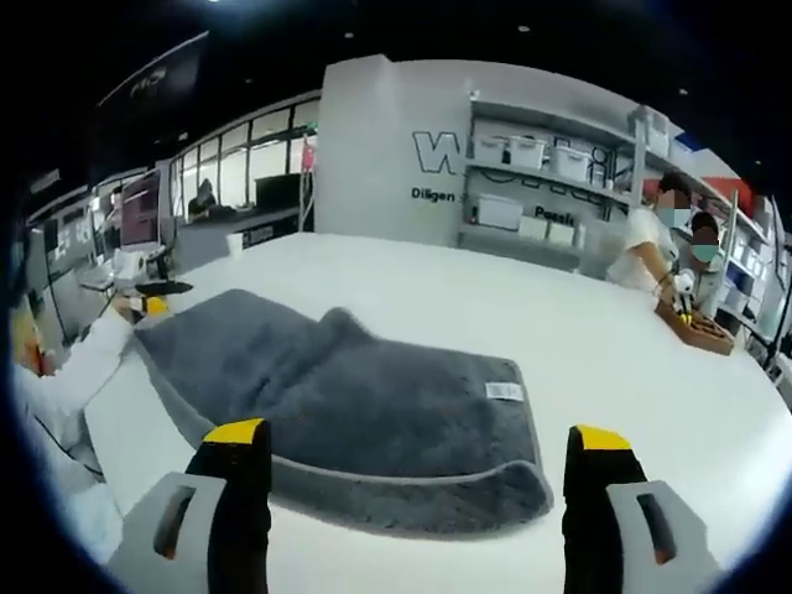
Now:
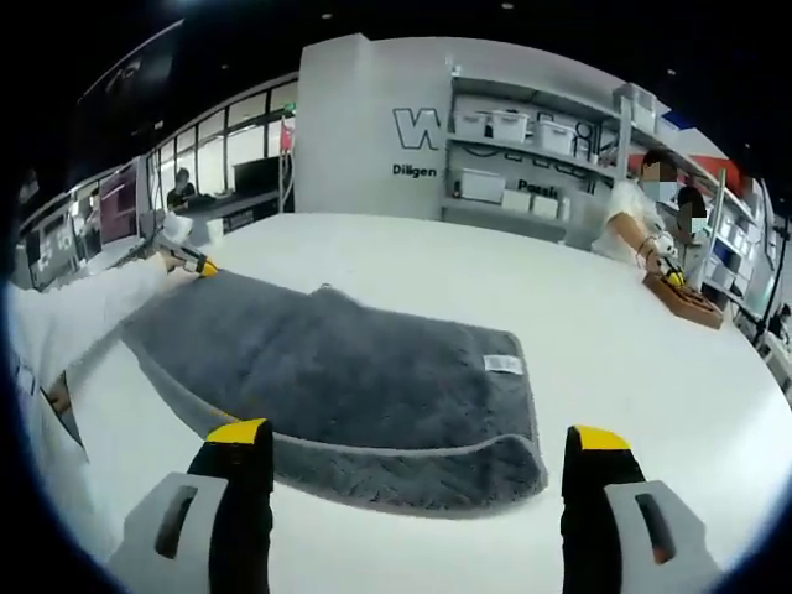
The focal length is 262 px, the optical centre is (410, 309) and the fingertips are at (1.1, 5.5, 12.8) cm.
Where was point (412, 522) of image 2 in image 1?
[423, 544]
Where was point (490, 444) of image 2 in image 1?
[498, 471]
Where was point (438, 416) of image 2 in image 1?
[445, 443]
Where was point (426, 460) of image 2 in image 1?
[437, 488]
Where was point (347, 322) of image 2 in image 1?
[355, 347]
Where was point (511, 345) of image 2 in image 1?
[511, 373]
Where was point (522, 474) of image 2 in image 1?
[530, 498]
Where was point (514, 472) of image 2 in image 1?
[522, 496]
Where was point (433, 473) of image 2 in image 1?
[445, 499]
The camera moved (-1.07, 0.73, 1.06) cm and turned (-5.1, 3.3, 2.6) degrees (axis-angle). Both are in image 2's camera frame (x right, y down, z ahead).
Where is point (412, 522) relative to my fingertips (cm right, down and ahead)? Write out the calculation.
Match in image 1: (423, 544)
Lens distortion: too large to triangulate
Estimated depth ≈ 15.4 cm
Right of the camera ≈ 0.2 cm
Down from the camera ≈ 16.7 cm
From the fingertips = (right, down, depth) - fingertips = (0.2, 16.7, 15.4) - (1.1, 5.5, 12.8) = (-0.9, 11.2, 2.6) cm
If I closed now, would that point be between the fingertips? no
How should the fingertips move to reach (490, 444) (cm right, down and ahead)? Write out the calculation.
Match in image 1: (498, 471)
Lens distortion: too large to triangulate
Estimated depth ≈ 21.0 cm
Right of the camera ≈ 7.4 cm
Down from the camera ≈ 12.5 cm
From the fingertips = (right, down, depth) - fingertips = (7.4, 12.5, 21.0) - (1.1, 5.5, 12.8) = (6.3, 7.0, 8.2) cm
If I closed now, would that point be between the fingertips? no
